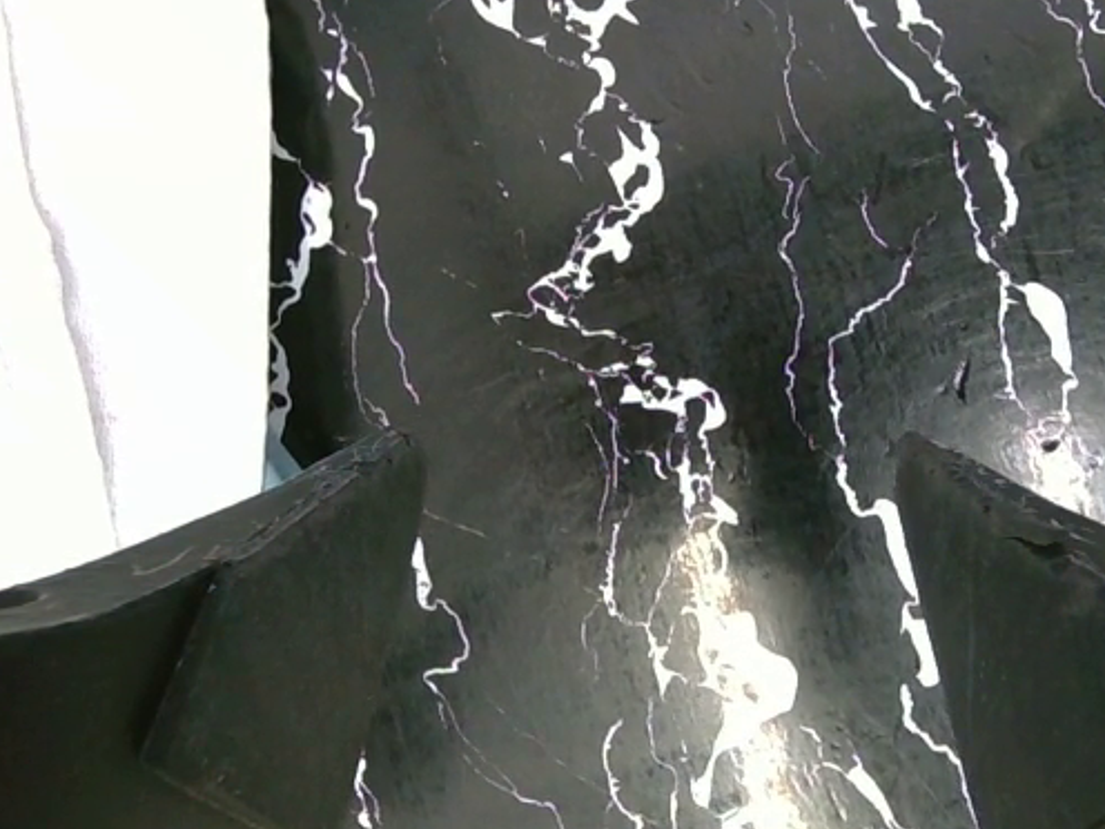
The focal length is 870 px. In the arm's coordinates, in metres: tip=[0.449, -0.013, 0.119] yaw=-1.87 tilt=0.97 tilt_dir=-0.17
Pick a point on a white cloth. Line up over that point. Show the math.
White cloth: at (114, 45)
Spot straight below the gripper: (729, 446)
Error right in the image ~ -0.168 m
Error up in the image ~ 0.109 m
Image right, in the arm's axes = (cos(yaw), sin(yaw)) = (cos(-1.87), sin(-1.87)) = (-0.295, -0.956)
Image up, in the arm's axes = (-sin(yaw), cos(yaw)) = (0.956, -0.295)
Move = error right * image right + error up * image up = -0.168 * (-0.295, -0.956) + 0.109 * (0.956, -0.295) = (0.154, 0.128) m
Target = tip + move = (0.449, -0.013) + (0.154, 0.128) = (0.603, 0.115) m
Distance to move = sqrt(0.154**2 + 0.128**2) = 0.200 m
Lined up already (within 0.02 m)? 0.200 >= 0.02, so no
